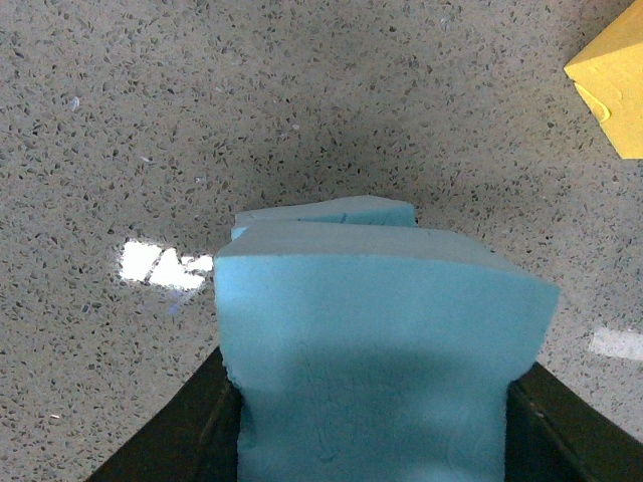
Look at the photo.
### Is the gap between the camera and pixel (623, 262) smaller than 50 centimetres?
yep

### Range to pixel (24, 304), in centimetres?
17 centimetres

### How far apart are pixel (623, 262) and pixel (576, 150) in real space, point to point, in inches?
3 inches

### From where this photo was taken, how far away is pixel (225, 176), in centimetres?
18 centimetres

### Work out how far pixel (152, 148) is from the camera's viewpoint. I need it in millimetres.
170 millimetres

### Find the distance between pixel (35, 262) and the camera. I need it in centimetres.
17 centimetres

